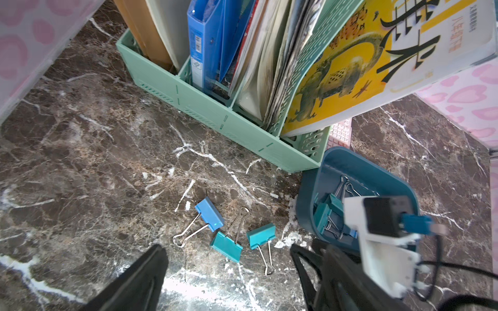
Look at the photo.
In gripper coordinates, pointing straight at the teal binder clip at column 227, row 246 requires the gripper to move down.
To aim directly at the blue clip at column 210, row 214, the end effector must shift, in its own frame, down.
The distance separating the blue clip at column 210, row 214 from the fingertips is 8.1 in.
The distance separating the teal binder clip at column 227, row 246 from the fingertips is 8.4 in.
